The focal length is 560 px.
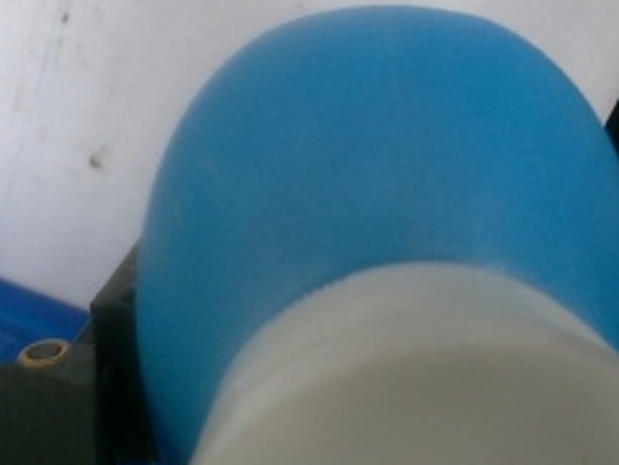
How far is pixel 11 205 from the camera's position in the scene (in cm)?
31.1

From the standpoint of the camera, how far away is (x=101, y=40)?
11.47 inches

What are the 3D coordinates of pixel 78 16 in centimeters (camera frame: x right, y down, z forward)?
(-12.0, -11.2, 28.8)

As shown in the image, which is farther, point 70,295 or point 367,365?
point 70,295

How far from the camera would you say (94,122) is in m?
0.302

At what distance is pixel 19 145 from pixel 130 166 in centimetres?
6.0

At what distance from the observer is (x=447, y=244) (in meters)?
0.079

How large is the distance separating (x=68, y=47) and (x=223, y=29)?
82mm

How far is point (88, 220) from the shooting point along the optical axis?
12.43 inches

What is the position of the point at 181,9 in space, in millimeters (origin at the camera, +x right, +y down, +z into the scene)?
(-66, -116, 289)

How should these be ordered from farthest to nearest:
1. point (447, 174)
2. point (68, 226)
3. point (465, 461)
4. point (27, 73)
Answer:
point (68, 226) > point (27, 73) > point (447, 174) > point (465, 461)

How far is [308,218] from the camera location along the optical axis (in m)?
0.083

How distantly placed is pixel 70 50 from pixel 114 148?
55mm

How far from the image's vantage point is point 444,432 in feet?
0.180

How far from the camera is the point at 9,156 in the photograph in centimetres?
30.4

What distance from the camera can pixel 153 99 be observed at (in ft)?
0.985

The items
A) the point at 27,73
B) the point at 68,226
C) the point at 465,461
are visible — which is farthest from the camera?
the point at 68,226

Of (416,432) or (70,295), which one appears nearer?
(416,432)

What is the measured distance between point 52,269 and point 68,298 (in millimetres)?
19

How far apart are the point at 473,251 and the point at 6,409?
0.068 metres

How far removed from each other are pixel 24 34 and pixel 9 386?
0.264 m

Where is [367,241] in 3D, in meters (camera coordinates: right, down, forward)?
(0.008, 0.001, 0.079)
